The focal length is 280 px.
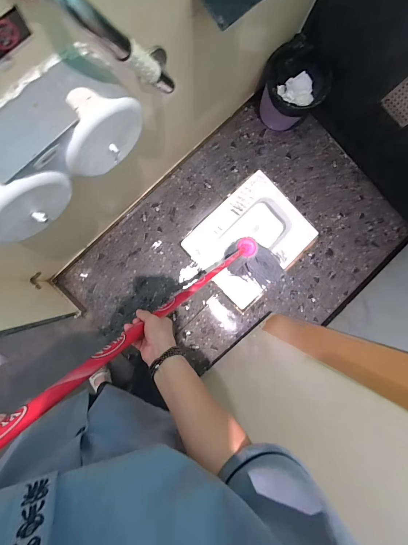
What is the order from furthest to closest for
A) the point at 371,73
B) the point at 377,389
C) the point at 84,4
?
the point at 371,73 → the point at 377,389 → the point at 84,4

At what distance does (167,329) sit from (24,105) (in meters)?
0.418

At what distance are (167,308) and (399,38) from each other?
41.61 inches

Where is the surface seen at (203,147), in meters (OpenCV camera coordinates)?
(-0.001, -0.541, 1.201)

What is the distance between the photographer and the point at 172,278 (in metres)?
1.188

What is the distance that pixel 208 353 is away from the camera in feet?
3.884

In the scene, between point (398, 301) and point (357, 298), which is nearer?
point (398, 301)

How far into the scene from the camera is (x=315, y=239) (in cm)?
123.2

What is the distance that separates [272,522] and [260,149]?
1.258m

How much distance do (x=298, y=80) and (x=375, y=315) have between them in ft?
3.182

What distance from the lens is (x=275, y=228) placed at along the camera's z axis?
131.2cm

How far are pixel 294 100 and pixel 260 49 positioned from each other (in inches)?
10.13

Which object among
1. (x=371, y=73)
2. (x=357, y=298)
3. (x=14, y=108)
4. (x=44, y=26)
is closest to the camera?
(x=44, y=26)

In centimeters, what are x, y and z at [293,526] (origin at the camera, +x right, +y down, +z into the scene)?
(7.6, 21.6, 23.4)

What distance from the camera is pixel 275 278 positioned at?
3.960 ft

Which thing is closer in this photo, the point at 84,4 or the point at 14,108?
the point at 84,4

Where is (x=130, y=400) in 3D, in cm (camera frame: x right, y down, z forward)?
(-14.3, 25.0, 54.2)

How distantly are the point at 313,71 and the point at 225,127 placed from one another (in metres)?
0.389

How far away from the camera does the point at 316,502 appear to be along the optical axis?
24.3 cm

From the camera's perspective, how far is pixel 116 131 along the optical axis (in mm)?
501

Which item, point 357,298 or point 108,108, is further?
point 357,298

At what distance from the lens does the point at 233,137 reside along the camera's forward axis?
1.216m

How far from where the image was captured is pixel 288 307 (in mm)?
1225
